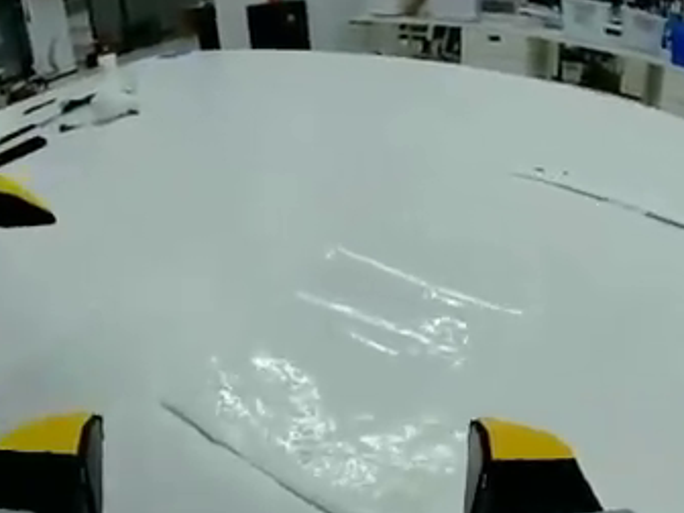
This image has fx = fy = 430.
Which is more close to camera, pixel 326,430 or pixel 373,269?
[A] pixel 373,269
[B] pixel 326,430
[B] pixel 326,430
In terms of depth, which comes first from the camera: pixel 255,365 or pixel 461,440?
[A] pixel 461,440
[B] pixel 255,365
[A] pixel 461,440
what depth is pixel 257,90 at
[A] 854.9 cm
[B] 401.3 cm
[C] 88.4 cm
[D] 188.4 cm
[C] 88.4 cm
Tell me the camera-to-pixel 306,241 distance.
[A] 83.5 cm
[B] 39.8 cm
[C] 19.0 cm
[B] 39.8 cm
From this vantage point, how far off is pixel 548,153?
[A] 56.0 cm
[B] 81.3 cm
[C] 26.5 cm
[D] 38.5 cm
[A] 56.0 cm
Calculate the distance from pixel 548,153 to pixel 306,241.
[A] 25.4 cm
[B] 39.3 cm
[B] 39.3 cm
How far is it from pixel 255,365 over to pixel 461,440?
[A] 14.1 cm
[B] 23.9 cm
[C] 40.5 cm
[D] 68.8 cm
[A] 14.1 cm
